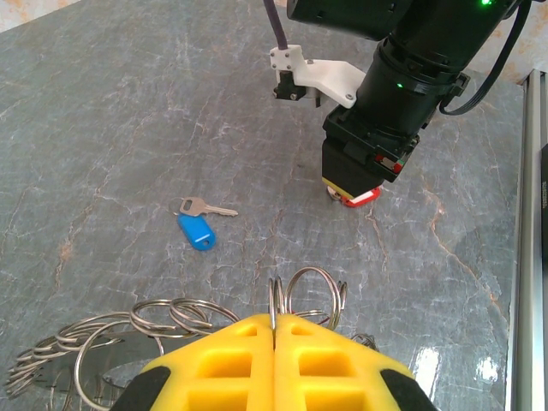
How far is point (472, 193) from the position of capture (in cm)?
37.1

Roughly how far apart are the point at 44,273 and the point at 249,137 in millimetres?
240

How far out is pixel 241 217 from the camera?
322mm

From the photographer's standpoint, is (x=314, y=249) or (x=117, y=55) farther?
(x=117, y=55)

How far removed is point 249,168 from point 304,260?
120mm

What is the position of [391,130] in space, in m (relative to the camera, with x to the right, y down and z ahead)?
(0.086, -0.054, 0.238)

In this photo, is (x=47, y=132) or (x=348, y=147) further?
(x=47, y=132)

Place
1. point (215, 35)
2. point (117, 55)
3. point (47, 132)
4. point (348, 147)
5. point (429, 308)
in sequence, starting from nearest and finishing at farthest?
1. point (348, 147)
2. point (429, 308)
3. point (47, 132)
4. point (117, 55)
5. point (215, 35)

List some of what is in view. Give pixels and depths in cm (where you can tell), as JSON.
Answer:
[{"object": "blue-tagged key", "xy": [199, 229], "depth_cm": 30.2}, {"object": "keyring", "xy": [276, 301]}, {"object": "red tag", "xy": [365, 197]}]

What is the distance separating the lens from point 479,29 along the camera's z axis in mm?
184

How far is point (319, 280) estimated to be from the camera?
0.952ft

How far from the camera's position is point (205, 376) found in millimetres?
70

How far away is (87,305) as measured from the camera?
257 millimetres

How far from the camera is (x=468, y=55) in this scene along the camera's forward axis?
198 mm

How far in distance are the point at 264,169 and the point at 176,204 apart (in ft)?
0.327

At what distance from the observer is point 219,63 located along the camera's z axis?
478mm

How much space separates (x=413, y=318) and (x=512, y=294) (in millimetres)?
103

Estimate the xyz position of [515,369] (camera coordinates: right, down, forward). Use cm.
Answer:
(19.3, 12.8, 26.2)
